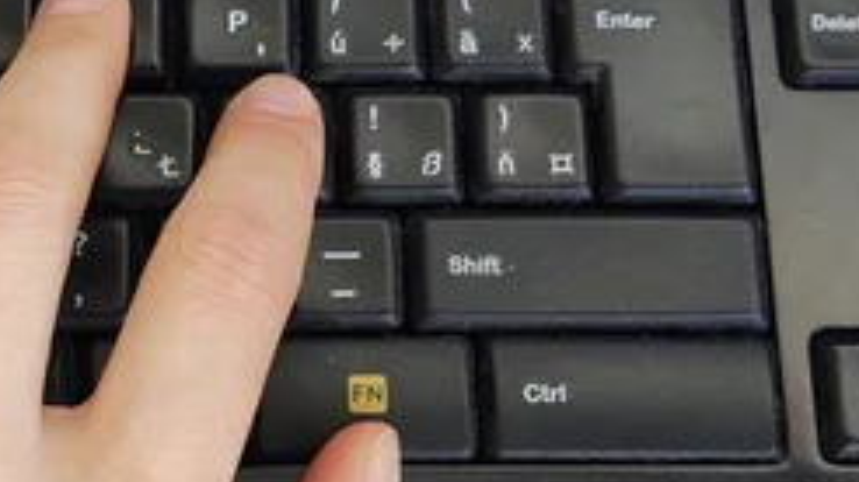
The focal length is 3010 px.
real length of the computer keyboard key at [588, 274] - 5.1 cm.
